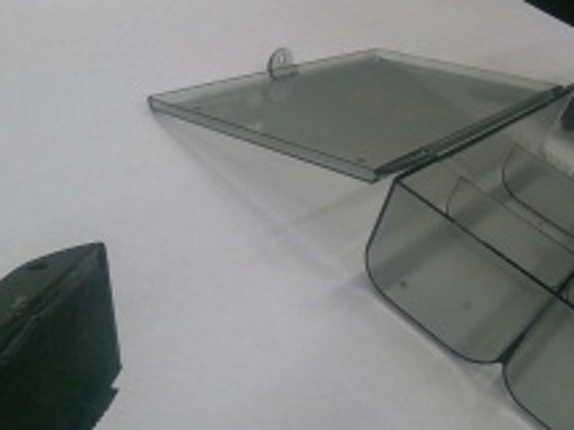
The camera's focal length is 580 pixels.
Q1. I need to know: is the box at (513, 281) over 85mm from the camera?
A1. Yes.

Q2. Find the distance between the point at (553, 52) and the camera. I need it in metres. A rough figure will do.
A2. 0.51m.

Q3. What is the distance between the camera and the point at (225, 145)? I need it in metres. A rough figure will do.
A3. 0.26m.

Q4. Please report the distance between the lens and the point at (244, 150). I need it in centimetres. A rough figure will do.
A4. 26cm.

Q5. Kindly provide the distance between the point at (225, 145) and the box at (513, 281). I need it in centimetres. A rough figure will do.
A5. 14cm.

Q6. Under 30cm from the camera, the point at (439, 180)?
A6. Yes.

